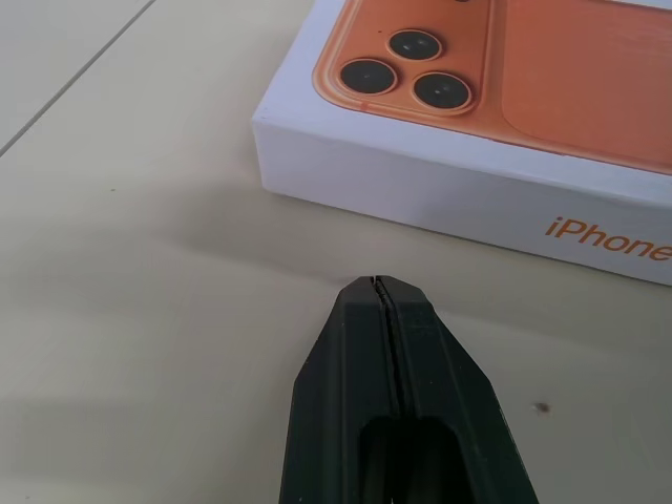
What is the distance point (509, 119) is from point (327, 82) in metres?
0.046

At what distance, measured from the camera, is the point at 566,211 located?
9.6 cm

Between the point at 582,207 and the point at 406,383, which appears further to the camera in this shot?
the point at 582,207

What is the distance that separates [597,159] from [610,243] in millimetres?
21

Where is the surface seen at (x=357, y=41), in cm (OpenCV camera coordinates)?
(0.6, -6.0, 11.5)

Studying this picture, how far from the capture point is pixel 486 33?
120 millimetres

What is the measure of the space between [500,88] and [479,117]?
0.014 metres

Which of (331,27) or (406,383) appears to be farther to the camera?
(331,27)

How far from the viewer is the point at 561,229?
0.101 m

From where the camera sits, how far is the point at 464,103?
0.104 metres

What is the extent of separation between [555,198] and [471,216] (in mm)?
20

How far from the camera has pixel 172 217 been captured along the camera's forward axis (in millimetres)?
114

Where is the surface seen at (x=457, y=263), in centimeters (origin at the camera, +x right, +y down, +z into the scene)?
(3.2, 0.2, 10.9)

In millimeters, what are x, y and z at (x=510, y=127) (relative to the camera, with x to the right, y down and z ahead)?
(42, -31, 99)

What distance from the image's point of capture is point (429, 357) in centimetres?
6.5

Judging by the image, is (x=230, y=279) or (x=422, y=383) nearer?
(x=422, y=383)

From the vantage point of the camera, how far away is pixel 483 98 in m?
0.105

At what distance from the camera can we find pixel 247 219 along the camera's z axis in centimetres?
11.4

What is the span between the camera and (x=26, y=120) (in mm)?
134

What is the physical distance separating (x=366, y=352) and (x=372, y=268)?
0.145ft

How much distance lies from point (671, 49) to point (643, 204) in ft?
0.208
